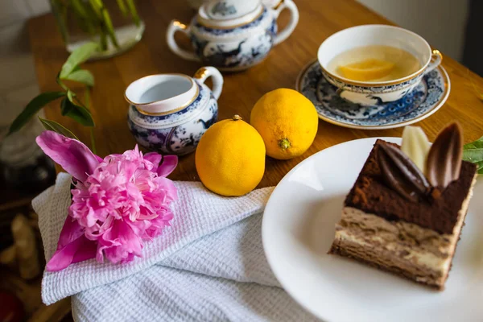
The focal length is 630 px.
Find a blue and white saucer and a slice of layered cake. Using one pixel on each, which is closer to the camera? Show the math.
Blue and white saucer: pixel (379, 110), depth: about 57.2 cm
Slice of layered cake: pixel (408, 207), depth: about 44.1 cm
Comparison: 44.1 < 57.2
Answer: slice of layered cake
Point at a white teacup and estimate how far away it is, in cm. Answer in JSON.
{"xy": [369, 39], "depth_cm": 61.9}
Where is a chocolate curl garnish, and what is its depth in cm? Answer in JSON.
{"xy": [445, 157], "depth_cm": 44.9}
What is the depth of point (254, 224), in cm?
50.7
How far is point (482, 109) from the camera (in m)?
0.56
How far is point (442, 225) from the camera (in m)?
0.43
